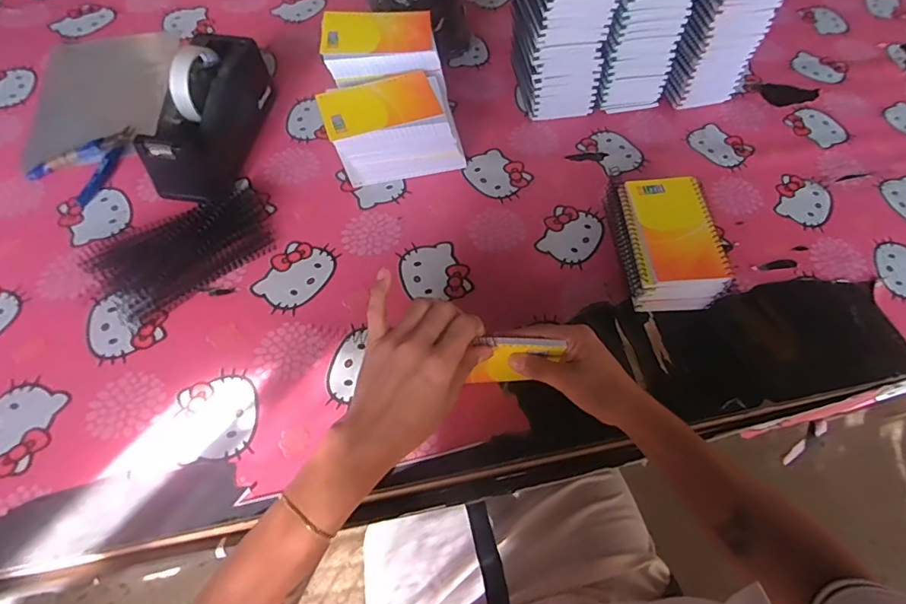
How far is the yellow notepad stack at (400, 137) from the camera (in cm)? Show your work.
Opposite edges: (331, 142), (452, 114)
True span across the view ≈ 15.2 cm
Span in pixels = √((452 − 331)² + (142 − 114)²) = 124 px
Focal length ≈ 510 px
Distance from the camera = focal length × true span / span in pixels = 510 × 15.2 / 124 = 62.5 cm
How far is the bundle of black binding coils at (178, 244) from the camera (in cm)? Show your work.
Opposite edges: (102, 292), (268, 214)
True span across the view ≈ 20.3 cm
Span in pixels = √((268 − 102)² + (292 − 214)²) = 183 px
Distance from the camera = focal length × true span / span in pixels = 510 × 20.3 / 183 = 56.6 cm
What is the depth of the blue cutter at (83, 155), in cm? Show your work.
Opposite edges: (28, 178), (134, 130)
True span across the view ≈ 14.1 cm
Span in pixels = √((134 − 28)² + (178 − 130)²) = 116 px
Distance from the camera = focal length × true span / span in pixels = 510 × 14.1 / 116 = 62.0 cm
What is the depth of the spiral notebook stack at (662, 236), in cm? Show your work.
Opposite edges: (650, 179), (688, 310)
True span across the view ≈ 15.0 cm
Span in pixels = √((688 − 650)² + (310 − 179)²) = 136 px
Distance from the camera = focal length × true span / span in pixels = 510 × 15.0 / 136 = 56.2 cm
